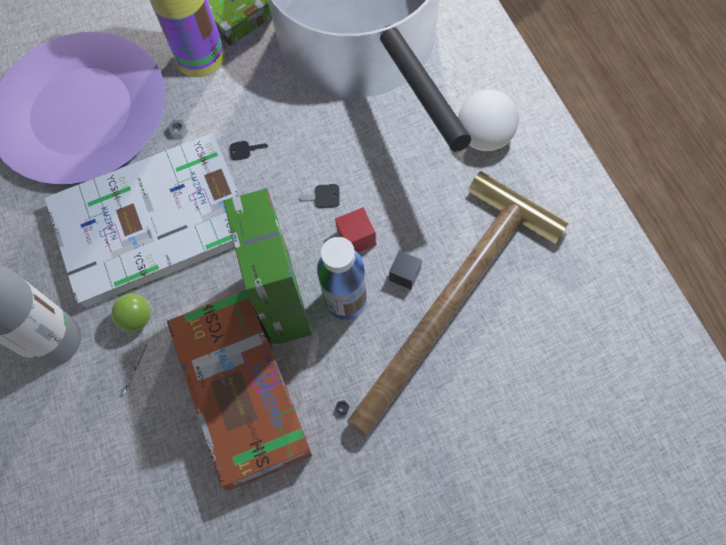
For the bottle at pixel (342, 278) versus the book at pixel (144, 220), the deeper object is the book.
By my estimate, the block at pixel (356, 229) is 78.9 centimetres from the camera.
In this image, the depth of the key at pixel (324, 195) is roughly 83.8 centimetres.
As the crow flies, the key at pixel (324, 195) to the block at pixel (356, 229) is 7.4 centimetres.
